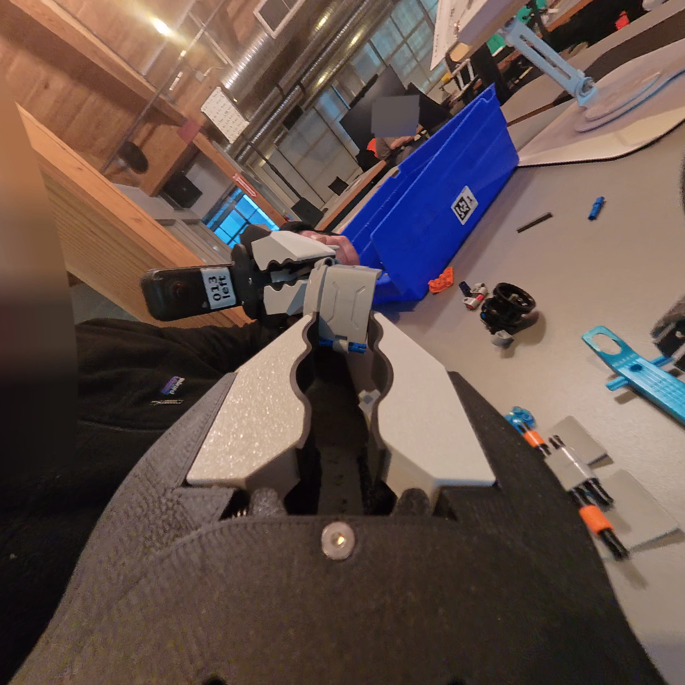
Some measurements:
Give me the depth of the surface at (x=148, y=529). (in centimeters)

Approx. 5.4 centimeters.

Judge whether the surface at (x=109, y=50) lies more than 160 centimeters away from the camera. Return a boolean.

True

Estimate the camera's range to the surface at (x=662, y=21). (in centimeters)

Approx. 38.5 centimeters.

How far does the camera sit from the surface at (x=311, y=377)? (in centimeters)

Approx. 10.7 centimeters.

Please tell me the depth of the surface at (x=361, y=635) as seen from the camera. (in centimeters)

Approx. 4.0 centimeters.

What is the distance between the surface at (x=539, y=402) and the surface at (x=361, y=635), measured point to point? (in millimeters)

Approx. 175 millimeters.

